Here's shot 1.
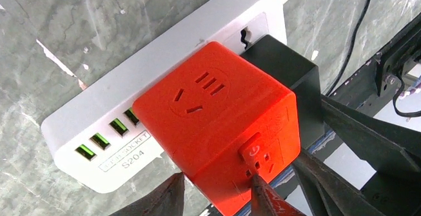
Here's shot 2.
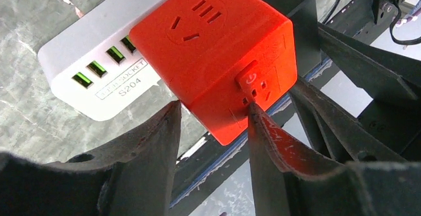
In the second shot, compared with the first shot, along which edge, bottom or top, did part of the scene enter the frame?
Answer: bottom
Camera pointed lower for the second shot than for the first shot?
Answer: yes
